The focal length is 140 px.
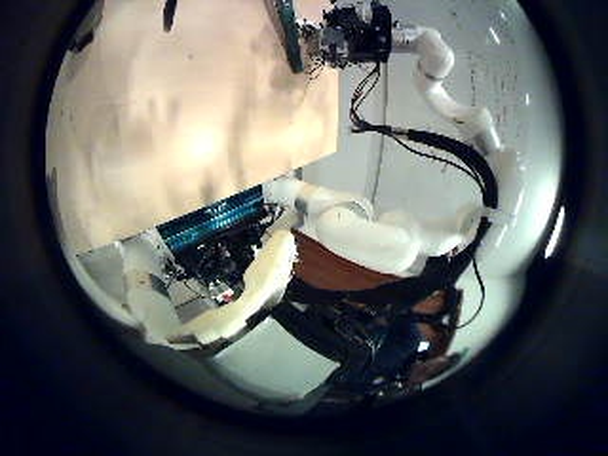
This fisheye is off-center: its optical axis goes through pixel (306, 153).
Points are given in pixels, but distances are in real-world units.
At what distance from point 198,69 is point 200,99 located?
2.41 inches

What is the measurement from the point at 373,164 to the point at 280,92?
0.923m

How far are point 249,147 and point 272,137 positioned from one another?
7.4 cm

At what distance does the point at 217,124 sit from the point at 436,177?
1.186 meters

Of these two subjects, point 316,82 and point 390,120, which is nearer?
point 316,82

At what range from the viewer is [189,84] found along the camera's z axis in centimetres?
20.2

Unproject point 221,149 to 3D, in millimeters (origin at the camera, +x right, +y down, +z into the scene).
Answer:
(-183, -10, 282)

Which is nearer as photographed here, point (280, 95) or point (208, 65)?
point (208, 65)

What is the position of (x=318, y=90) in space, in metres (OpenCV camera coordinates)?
(0.045, -0.241, 0.517)

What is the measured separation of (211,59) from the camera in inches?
8.73

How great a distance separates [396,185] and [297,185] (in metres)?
0.879

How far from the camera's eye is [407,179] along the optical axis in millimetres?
883

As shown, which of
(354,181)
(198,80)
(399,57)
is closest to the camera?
(198,80)

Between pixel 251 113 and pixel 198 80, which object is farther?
pixel 251 113

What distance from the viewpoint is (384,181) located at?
99.2 centimetres

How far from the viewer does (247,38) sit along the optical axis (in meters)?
0.266

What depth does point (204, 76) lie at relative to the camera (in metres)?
0.221

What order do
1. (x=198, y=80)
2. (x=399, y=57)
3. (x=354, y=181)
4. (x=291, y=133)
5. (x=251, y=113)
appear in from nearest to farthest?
(x=198, y=80) → (x=251, y=113) → (x=291, y=133) → (x=399, y=57) → (x=354, y=181)

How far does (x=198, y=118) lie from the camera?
233 millimetres

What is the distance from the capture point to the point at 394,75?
0.800 metres

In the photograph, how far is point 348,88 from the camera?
1.036m

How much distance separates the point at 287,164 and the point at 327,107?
30.6 centimetres

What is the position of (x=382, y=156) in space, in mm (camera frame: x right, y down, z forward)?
(558, 20, 973)
